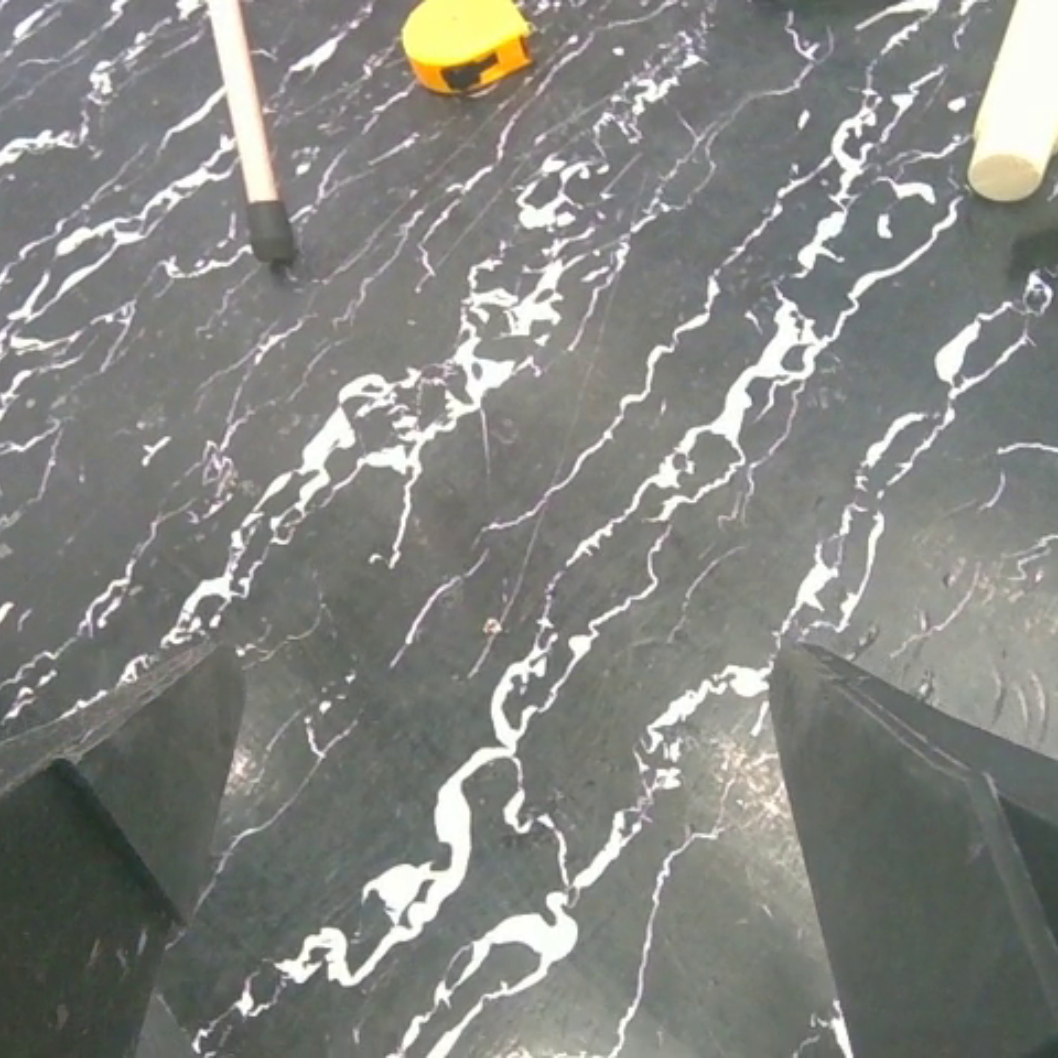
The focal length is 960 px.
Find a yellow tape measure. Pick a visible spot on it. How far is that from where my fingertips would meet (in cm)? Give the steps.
Where the fingertips would meet: pixel (505, 661), depth ≈ 14.9 cm
Yellow tape measure: pixel (479, 49), depth ≈ 44.7 cm
Forward = object depth − fingertip depth = 44.7 − 14.9 = 29.8 cm
Right of the fingertips ≈ -1.6 cm
Down from the fingertips ≈ -24.9 cm
Distance = √(forward² + right² + down²) = √(29.8² + (-1.6)² + (-24.9)²) = 38.9 cm
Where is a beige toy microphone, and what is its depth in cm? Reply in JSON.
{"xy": [1050, 42], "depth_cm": 35.0}
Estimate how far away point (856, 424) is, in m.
0.333
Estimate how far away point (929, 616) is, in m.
0.297
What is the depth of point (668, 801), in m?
0.294
